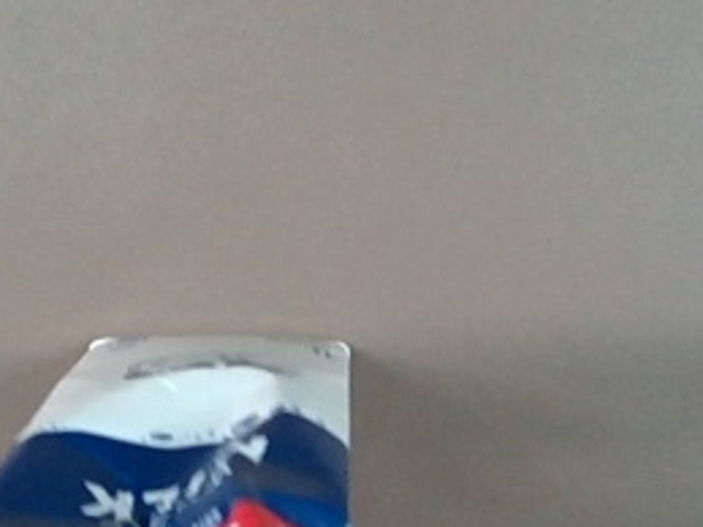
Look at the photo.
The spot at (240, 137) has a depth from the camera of 0.30 meters.
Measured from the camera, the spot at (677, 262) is 0.31 meters away.
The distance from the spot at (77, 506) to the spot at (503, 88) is 0.18 meters.
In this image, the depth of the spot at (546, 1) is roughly 0.30 meters.
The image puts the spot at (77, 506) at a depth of 0.16 meters.
